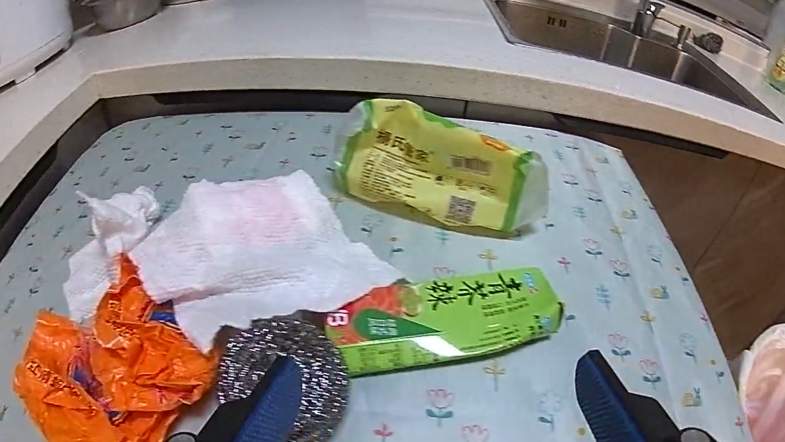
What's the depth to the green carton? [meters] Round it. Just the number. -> 0.26
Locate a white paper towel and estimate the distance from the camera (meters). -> (x=252, y=244), 0.26 metres
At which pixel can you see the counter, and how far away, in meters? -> (x=408, y=27), 0.52 metres
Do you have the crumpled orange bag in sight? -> yes
